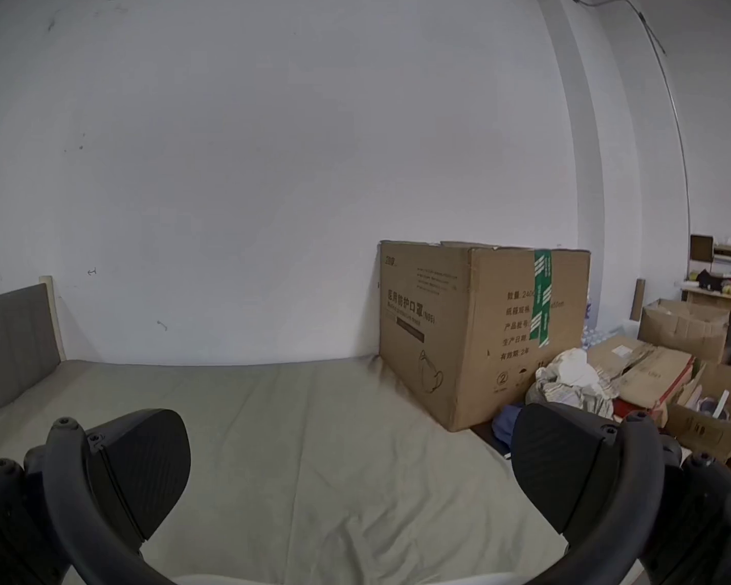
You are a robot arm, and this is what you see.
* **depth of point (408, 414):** 32.1 inches
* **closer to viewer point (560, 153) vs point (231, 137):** point (231, 137)
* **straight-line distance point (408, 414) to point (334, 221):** 30.2 inches
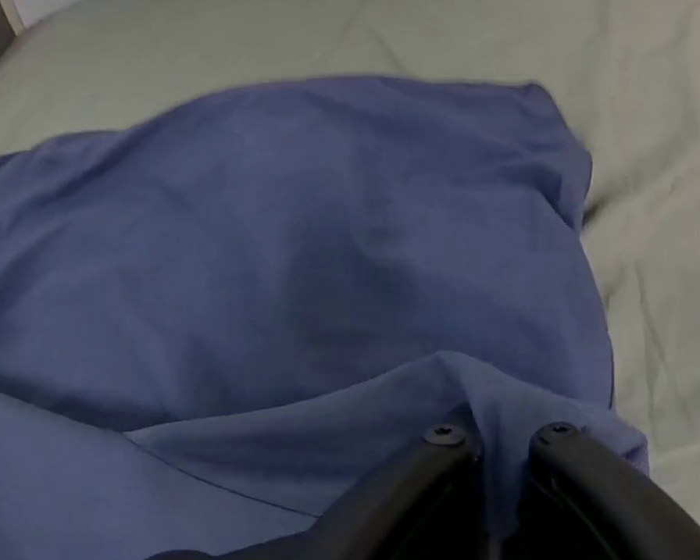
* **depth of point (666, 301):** 6.1 inches
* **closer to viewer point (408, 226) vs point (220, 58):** point (408, 226)
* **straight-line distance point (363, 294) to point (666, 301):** 5.1 inches
